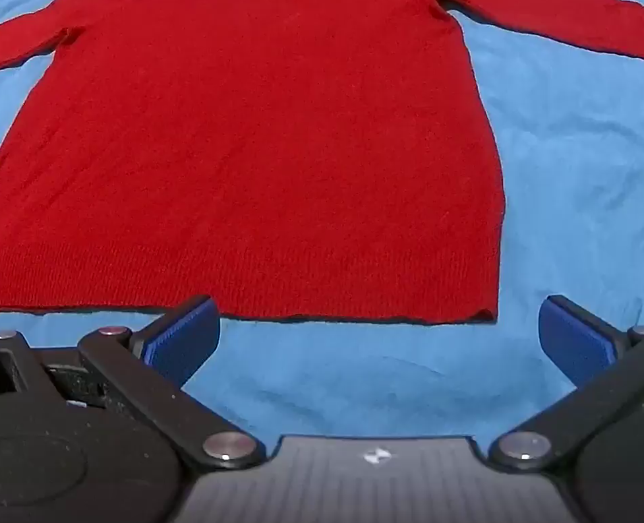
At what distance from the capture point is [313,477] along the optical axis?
0.06 metres

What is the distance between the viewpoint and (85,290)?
30.1 cm

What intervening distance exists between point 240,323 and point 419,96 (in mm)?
222

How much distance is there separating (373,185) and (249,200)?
0.08 metres

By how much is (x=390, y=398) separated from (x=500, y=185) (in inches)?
6.50

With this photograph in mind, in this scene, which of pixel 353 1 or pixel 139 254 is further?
pixel 353 1

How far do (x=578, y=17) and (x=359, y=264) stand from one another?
387 millimetres

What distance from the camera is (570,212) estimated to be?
312 millimetres

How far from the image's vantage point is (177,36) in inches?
17.81

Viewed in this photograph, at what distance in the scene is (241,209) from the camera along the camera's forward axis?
0.33 meters

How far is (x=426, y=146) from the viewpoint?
34.4 cm

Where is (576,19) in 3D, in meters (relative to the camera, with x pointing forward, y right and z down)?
(0.439, 0.268, -0.252)

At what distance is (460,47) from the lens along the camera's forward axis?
409 millimetres

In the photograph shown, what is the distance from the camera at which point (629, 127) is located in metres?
0.35

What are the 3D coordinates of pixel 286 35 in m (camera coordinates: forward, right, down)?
(0.425, -0.036, -0.204)

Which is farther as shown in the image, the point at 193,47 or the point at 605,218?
the point at 193,47

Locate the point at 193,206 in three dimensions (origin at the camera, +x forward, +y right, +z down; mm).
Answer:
(330, -86, -35)

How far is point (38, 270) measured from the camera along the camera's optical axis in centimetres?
31.2

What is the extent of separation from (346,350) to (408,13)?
1.106ft

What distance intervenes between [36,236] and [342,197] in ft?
0.74

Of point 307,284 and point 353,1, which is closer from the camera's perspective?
point 307,284
